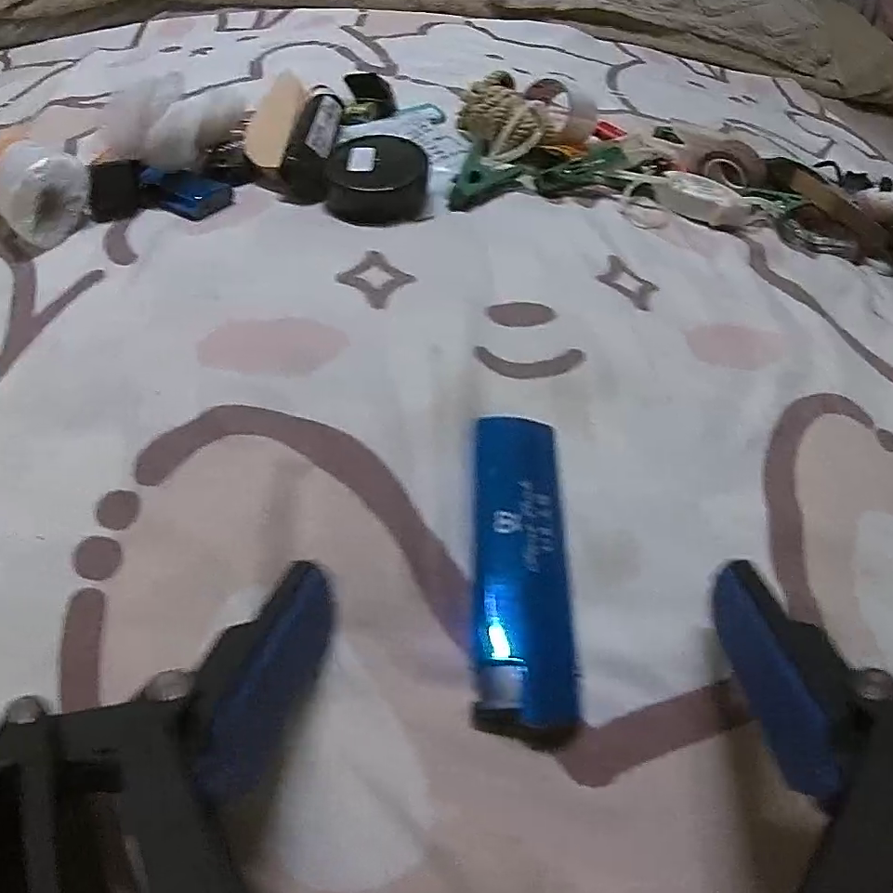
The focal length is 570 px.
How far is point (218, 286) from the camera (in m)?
0.180
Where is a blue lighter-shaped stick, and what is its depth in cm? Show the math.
Pixel: (523, 573)
Edge pixels: (472, 583), (569, 578)
Size in the image = √((569 − 472)² + (583 − 578)²) = 97 px
True size ≈ 2.1 cm
Depth = focal length × true size / size in the image = 570 × 2.1 / 97 = 12.3 cm
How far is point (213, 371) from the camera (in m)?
0.152
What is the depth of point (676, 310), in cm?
21.8
